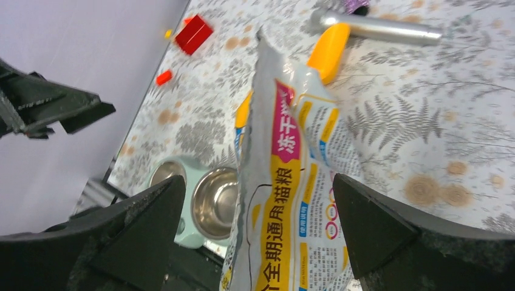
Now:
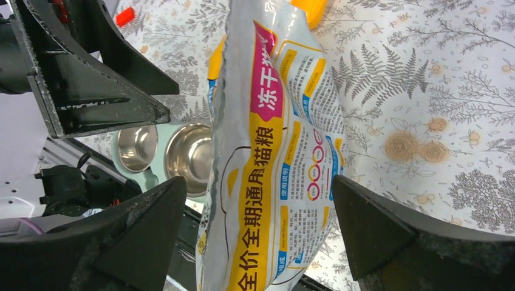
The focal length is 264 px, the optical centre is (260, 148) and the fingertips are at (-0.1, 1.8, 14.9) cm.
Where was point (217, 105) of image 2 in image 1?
[244, 147]
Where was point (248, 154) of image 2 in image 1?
[269, 191]
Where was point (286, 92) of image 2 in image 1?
[304, 138]
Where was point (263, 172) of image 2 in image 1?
[283, 209]
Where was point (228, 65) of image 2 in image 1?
[254, 114]
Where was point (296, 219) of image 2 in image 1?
[315, 257]
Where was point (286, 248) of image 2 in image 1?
[307, 286]
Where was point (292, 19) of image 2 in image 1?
[307, 76]
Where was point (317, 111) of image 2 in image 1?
[333, 155]
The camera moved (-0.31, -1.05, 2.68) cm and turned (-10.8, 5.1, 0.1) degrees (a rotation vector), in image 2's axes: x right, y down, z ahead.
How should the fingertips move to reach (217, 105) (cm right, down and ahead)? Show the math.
Match in image 1: (244, 147)
Lens distortion: small
Corrected for the turn = (244, 147) rotated by (10.8, -5.1, -0.1) degrees = (220, 96)
Parallax in y = 96 - 105 = -9 px, too small to triangulate
Depth by eye ≈ 17.9 cm
Right of the camera = (x - centre x) · depth / focal length = (217 - 260) · 17.9 / 264 = -2.9 cm
Down from the camera = (y - centre y) · depth / focal length = (105 - 148) · 17.9 / 264 = -2.9 cm
Offset = (right, down, depth) - fingertips = (-2.9, -2.9, 17.9) - (-0.1, 1.8, 14.9) = (-2.8, -4.7, 3.0) cm
Is that point where the fingertips would close? no
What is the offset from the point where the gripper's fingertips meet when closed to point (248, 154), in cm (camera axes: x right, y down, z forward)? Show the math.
Match in image 1: (269, 191)
Lens distortion: small
Corrected for the turn = (269, 191) rotated by (10.8, -5.1, -0.1) degrees = (245, 141)
Parallax in y = 141 - 154 = -13 px
Pixels from centre = 141 - 148 = -7 px
Depth = (focal length · move down - pixels from centre · move ahead) / parallax = (264 · (-1.05) - (-7) · 2.68) / (-13) = (-277.2 - (-18.76)) / (-13) = -258.44 / (-13) = 19.9 cm
Right of the camera = (x - centre x) · depth / focal length = (248 - 260) · 19.9 / 264 = -0.9 cm
Down from the camera = (y - centre y) · depth / focal length = (154 - 148) · 19.9 / 264 = 0.5 cm
Offset = (right, down, depth) - fingertips = (-0.9, 0.5, 19.9) - (-0.1, 1.8, 14.9) = (-0.8, -1.3, 5.0) cm
Is that point where the fingertips would close? no
